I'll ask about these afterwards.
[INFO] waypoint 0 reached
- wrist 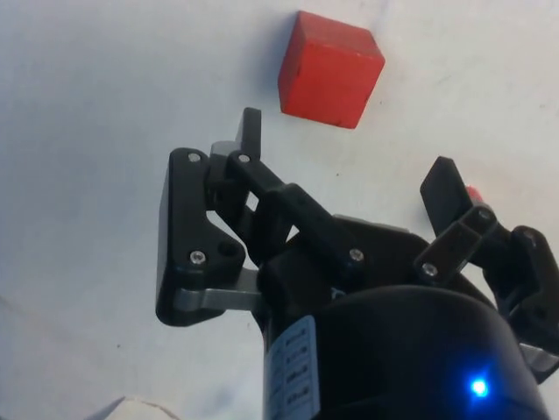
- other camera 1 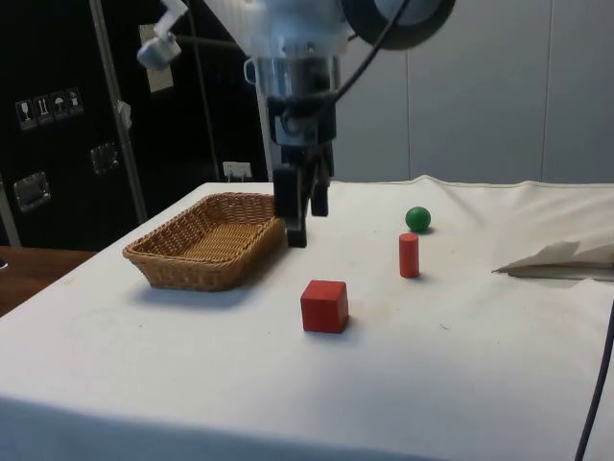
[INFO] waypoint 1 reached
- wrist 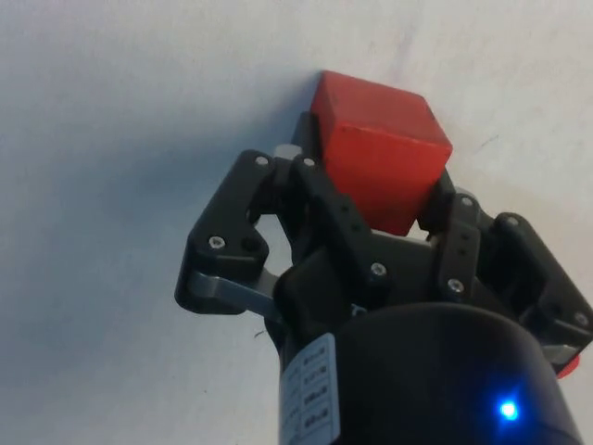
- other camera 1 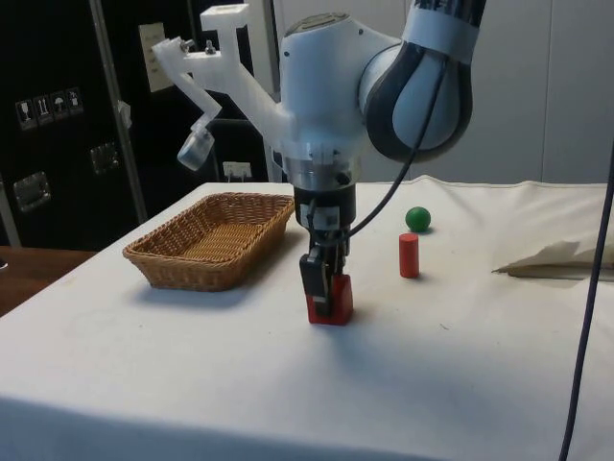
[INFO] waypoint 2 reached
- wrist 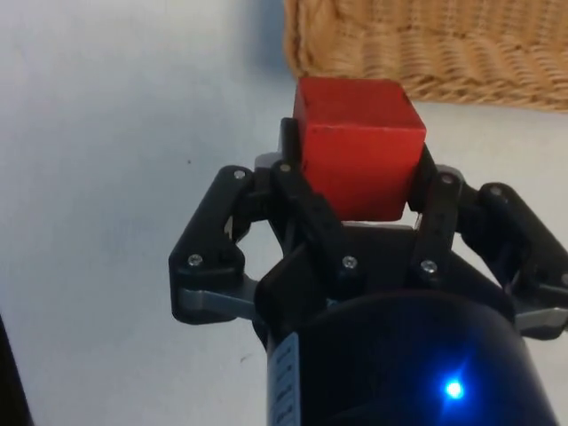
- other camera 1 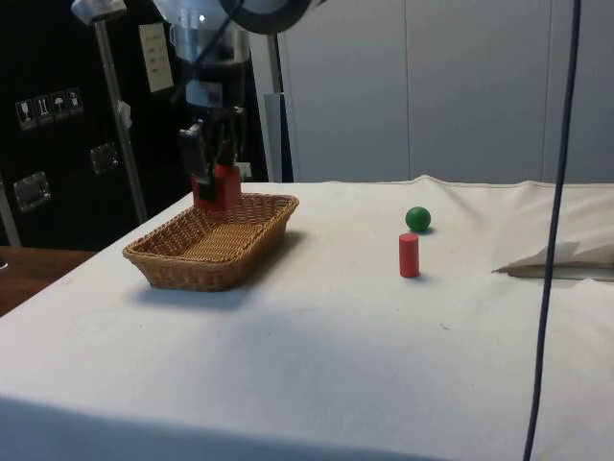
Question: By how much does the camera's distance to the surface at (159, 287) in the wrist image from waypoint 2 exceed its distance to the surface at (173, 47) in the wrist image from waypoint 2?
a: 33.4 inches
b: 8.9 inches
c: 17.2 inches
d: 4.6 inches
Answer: d: 4.6 inches

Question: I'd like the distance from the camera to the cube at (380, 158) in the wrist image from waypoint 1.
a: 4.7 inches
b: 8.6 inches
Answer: b: 8.6 inches

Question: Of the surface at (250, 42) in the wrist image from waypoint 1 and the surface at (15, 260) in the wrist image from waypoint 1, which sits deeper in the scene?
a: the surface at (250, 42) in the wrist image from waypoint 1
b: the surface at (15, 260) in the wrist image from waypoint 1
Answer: b: the surface at (15, 260) in the wrist image from waypoint 1

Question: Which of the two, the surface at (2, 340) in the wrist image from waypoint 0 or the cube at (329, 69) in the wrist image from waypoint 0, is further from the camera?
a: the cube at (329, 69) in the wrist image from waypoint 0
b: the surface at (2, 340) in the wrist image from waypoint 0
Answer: b: the surface at (2, 340) in the wrist image from waypoint 0

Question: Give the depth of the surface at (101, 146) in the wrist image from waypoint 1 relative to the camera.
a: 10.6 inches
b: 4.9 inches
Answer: a: 10.6 inches

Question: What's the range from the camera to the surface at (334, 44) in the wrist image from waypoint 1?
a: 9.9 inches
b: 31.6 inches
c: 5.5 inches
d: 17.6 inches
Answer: a: 9.9 inches

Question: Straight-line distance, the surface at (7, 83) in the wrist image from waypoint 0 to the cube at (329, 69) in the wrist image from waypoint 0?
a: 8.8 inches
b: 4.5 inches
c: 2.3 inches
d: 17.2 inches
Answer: a: 8.8 inches

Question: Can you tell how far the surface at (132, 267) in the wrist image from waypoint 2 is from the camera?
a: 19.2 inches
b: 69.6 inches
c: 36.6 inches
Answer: a: 19.2 inches

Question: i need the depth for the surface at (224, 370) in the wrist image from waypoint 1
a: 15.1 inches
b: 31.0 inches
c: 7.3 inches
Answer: a: 15.1 inches

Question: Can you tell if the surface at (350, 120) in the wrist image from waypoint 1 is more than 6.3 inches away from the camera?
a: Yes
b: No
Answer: a: Yes

